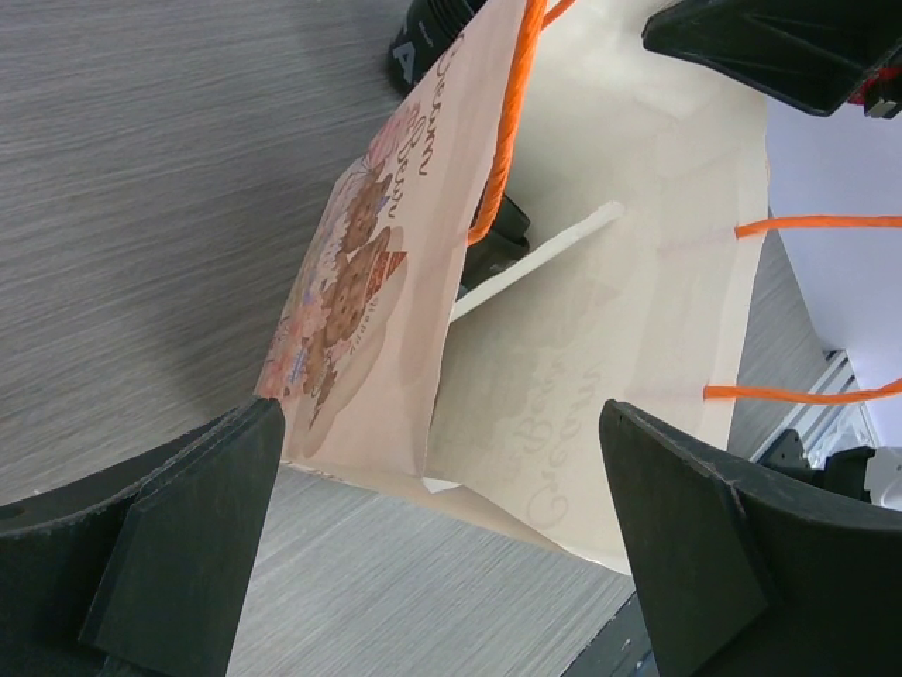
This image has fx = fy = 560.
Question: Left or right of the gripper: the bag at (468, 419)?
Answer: right

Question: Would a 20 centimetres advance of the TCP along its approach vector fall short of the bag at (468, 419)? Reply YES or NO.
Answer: NO

